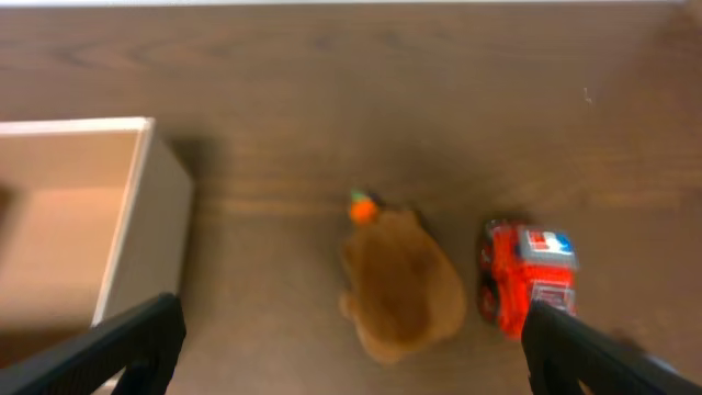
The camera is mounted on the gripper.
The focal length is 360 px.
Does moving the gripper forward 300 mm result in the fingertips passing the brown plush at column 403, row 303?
Yes
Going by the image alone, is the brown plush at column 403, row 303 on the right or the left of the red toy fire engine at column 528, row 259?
Left
